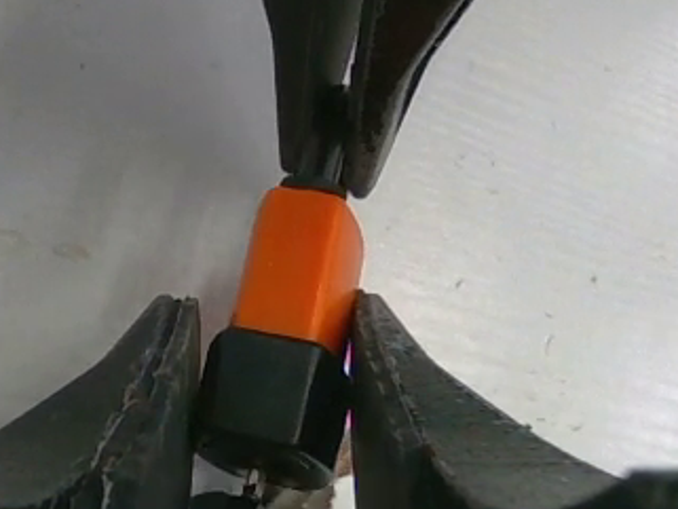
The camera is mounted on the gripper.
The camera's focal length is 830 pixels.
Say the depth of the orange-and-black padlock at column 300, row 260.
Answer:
about 12.9 cm
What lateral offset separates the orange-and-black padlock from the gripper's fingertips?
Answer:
0.4 cm right
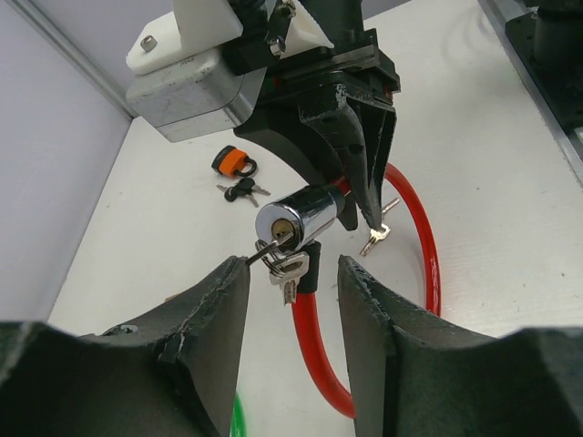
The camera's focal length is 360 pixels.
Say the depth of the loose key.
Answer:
about 37.5 cm
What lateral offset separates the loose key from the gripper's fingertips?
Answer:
8.7 cm right
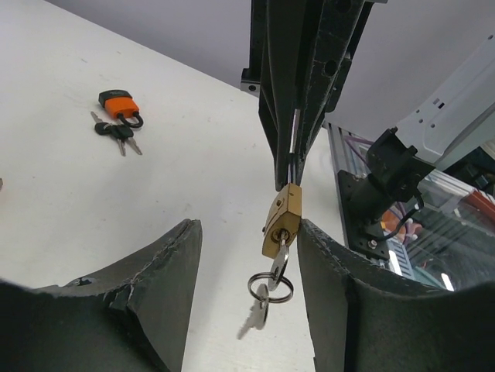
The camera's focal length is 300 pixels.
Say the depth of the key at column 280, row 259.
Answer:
about 13.2 cm
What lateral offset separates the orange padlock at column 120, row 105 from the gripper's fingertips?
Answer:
19.1 cm left
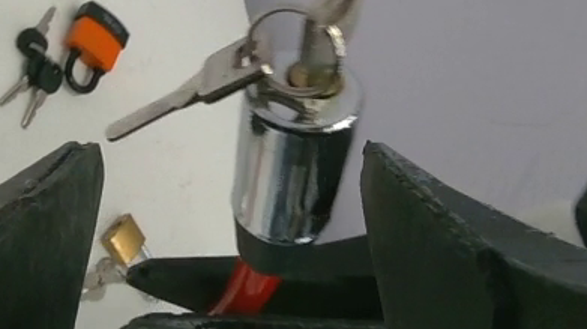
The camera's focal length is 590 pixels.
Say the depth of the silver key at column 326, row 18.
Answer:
about 11.0 cm
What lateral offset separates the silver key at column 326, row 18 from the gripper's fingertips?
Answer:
1.8 cm right
